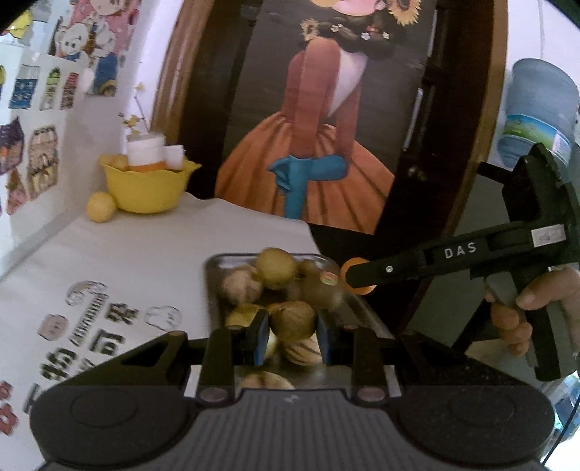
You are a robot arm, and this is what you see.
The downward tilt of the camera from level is 22 deg.
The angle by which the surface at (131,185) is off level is 73 deg.
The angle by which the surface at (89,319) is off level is 0 deg.
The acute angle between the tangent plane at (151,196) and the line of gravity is 17 deg.
